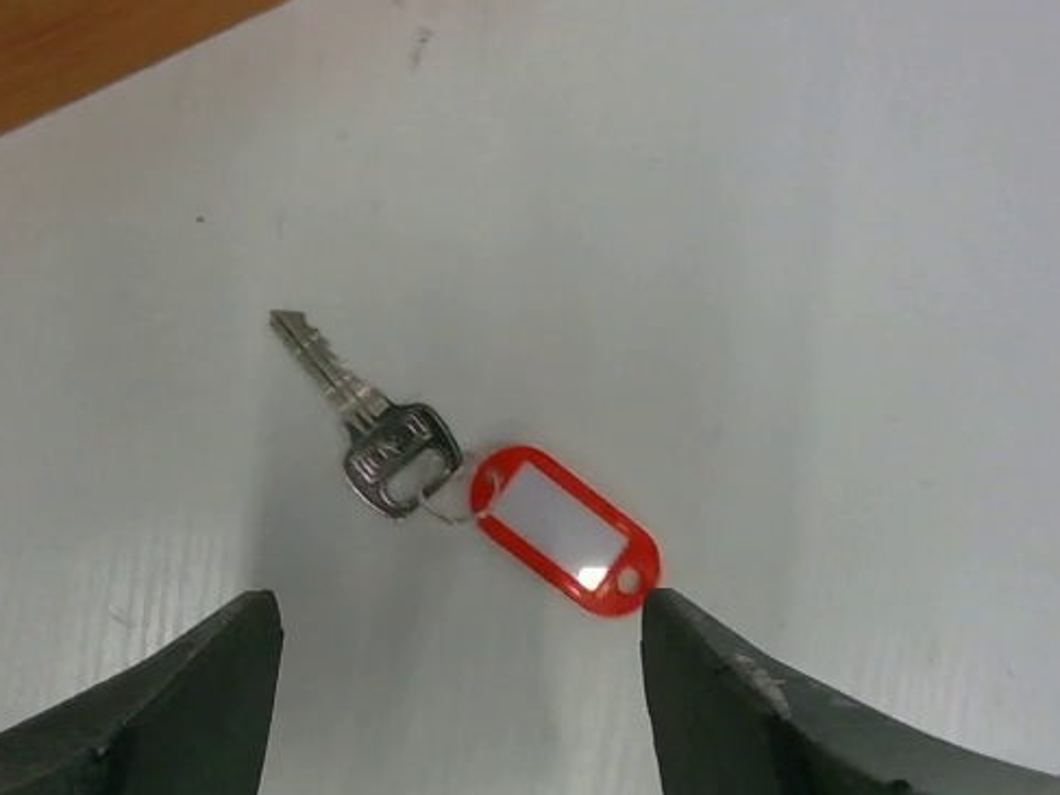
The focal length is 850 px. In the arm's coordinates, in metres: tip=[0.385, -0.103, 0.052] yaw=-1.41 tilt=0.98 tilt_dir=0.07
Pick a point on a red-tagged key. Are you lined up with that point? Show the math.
Red-tagged key: pixel (536, 510)
Spot straight below the gripper: (436, 604)
Error right in the image ≈ 0.022 m
Error up in the image ≈ 0.021 m
Image right, in the arm's axes = (cos(yaw), sin(yaw)) = (cos(-1.41), sin(-1.41)) = (0.160, -0.987)
Image up, in the arm's axes = (-sin(yaw), cos(yaw)) = (0.987, 0.160)
Move = error right × image right + error up × image up = 0.022 × (0.160, -0.987) + 0.021 × (0.987, 0.160) = (0.024, -0.018) m
New position = tip + move = (0.385, -0.103) + (0.024, -0.018) = (0.409, -0.121) m
Distance to move = √(0.024² + (-0.018)²) = 0.030 m
Lined up (within 0.02 m)? 0.030 ≥ 0.02, so no
